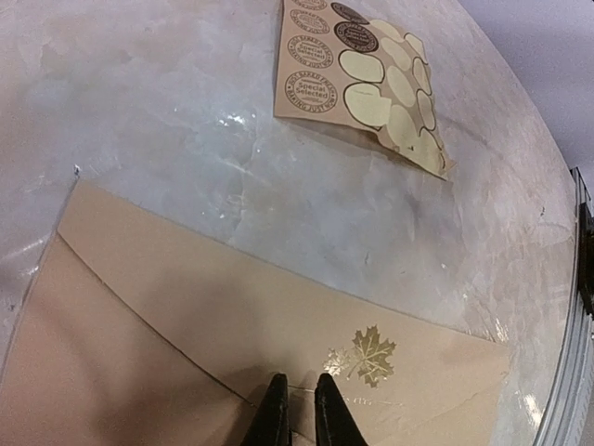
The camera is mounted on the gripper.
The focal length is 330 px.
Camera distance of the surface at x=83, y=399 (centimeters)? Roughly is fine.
Approx. 7cm.
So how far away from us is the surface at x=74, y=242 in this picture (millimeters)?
Approx. 81mm.
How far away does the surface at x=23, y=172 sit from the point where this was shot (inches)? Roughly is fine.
Approx. 3in.
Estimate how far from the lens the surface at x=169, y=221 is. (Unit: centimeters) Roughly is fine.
Approx. 10cm.
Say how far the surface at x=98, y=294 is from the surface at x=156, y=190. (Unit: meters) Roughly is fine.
Approx. 0.04m.
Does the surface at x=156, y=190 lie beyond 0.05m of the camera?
Yes.
